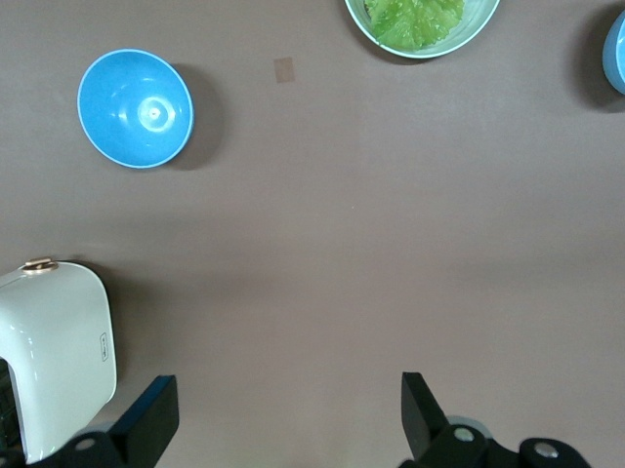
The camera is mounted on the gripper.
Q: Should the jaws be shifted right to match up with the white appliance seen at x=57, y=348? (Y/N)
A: N
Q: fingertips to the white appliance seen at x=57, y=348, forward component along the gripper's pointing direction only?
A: It's 10.6 inches.
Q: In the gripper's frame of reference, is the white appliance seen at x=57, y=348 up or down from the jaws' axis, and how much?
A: Go 3.6 inches down.
